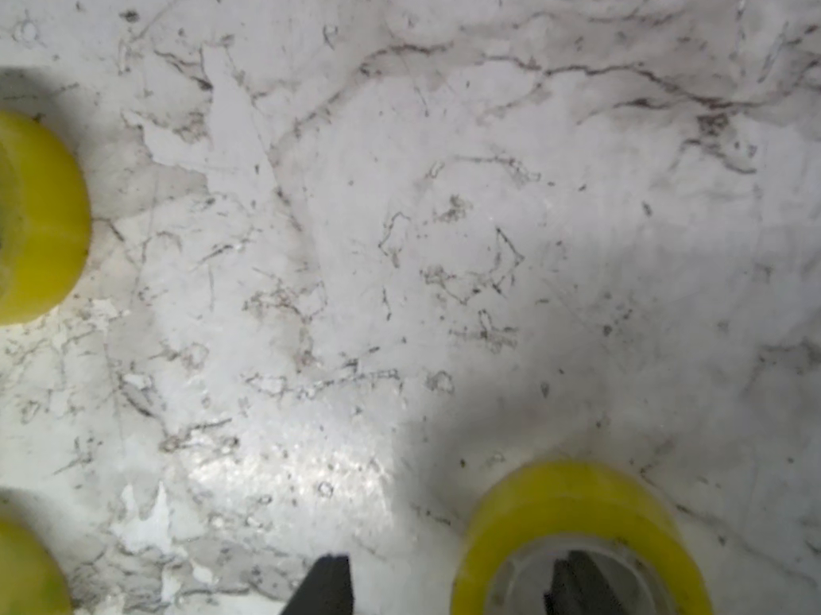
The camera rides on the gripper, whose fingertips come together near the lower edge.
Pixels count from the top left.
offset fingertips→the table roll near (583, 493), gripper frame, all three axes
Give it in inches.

Right 0.9 inches; up 0.6 inches; forward 0.3 inches

